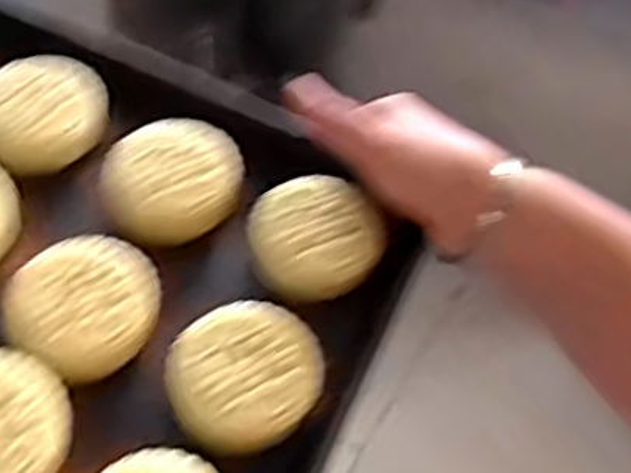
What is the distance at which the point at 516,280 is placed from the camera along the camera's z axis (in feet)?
1.54

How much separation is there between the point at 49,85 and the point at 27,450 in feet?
0.78

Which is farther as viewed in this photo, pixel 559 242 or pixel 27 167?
pixel 27 167

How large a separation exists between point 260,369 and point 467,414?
124.2 cm

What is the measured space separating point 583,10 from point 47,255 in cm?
153.6

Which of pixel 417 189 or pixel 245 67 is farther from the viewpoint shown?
pixel 245 67

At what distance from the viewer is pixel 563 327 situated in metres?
0.47

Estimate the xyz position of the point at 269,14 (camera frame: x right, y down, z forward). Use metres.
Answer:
(-0.113, -0.543, 2.124)

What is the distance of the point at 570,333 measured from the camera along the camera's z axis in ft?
1.52

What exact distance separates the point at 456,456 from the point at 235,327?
1263 mm

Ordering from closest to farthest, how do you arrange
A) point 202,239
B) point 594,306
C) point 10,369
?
1. point 10,369
2. point 594,306
3. point 202,239

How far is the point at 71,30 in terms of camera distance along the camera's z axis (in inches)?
70.65

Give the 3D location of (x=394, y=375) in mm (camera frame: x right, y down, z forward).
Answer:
(144, 255, 1604)

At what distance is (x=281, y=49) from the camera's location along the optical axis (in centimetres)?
222.8

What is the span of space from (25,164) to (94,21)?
1.34 metres

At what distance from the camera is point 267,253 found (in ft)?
1.61

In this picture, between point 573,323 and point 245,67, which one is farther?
point 245,67

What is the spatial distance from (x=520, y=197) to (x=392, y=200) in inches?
2.69

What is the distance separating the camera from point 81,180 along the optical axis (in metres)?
0.52

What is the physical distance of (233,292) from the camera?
0.50m

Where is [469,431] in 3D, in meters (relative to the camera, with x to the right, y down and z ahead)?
(0.281, 0.357, 1.608)

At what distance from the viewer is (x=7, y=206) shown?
18.47 inches

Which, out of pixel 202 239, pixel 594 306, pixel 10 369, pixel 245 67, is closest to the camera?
pixel 10 369
